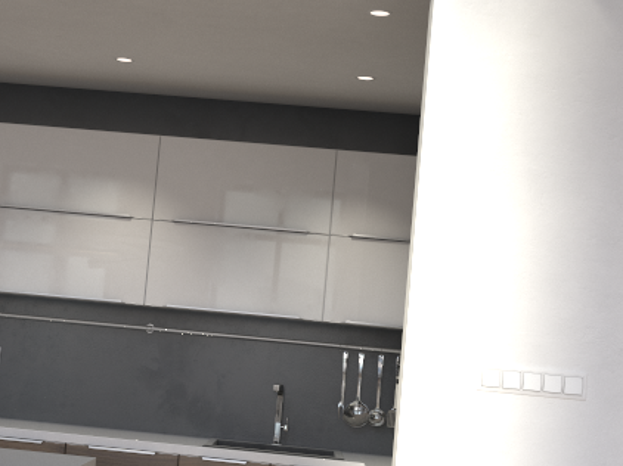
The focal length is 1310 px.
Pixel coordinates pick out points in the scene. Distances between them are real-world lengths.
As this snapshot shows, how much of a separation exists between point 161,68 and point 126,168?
0.54 m

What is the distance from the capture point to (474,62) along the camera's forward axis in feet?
13.1

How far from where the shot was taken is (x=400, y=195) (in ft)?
19.9

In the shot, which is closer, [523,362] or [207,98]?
[523,362]

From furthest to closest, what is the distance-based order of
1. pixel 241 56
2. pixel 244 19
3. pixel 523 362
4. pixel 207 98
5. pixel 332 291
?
pixel 207 98
pixel 332 291
pixel 241 56
pixel 244 19
pixel 523 362

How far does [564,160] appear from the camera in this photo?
3.98 m

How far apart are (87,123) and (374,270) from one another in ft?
5.27

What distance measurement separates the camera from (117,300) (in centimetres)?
600

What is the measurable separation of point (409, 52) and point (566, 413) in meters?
1.80

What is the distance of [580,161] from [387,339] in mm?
2487

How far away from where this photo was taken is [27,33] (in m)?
5.32

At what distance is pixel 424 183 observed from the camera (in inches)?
156

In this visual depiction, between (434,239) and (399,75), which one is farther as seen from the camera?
(399,75)

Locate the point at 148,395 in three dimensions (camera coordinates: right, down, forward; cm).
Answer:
(-79, 79, 628)

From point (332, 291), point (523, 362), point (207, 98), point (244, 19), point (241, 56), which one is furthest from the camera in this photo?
point (207, 98)

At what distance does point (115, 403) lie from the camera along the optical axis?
6.27 meters

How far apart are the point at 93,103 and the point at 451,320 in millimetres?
3034

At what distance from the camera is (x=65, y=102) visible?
641 centimetres

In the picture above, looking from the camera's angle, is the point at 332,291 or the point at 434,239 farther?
the point at 332,291

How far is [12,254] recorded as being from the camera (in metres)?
6.02

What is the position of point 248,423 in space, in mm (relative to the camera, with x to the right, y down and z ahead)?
(-302, 919, 6270)

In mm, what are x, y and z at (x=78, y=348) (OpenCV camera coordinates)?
(-1132, 564, 6300)

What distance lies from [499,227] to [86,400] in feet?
9.73
